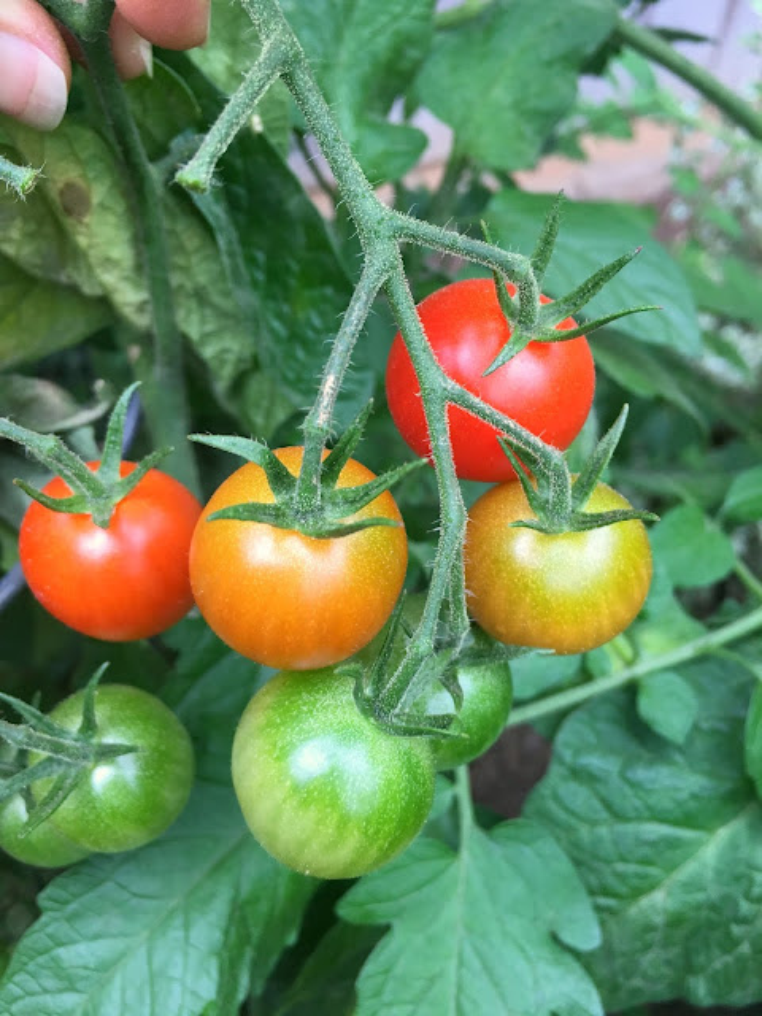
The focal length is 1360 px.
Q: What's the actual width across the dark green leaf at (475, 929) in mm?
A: about 41 millimetres
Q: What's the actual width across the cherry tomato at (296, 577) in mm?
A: about 27 millimetres
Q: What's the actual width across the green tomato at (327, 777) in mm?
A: about 27 millimetres
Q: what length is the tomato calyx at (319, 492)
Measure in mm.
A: about 28 millimetres
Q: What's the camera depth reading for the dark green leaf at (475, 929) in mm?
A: about 218 millimetres
